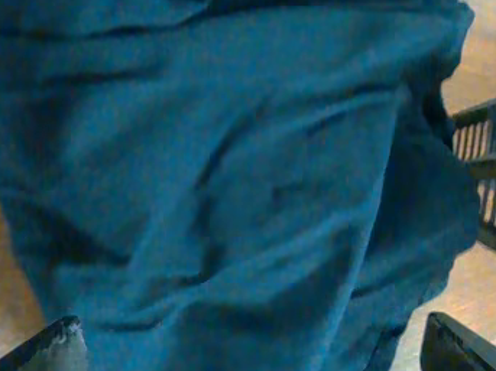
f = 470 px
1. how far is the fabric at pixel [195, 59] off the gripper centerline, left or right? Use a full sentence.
The off-center distance of the fabric at pixel [195, 59] from the gripper centerline is 1.0 inches to the left.
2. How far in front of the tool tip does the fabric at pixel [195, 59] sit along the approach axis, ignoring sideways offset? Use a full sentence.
Ignoring sideways offset, the fabric at pixel [195, 59] is ahead of the fingertips along the gripper's axis by 4.8 inches.
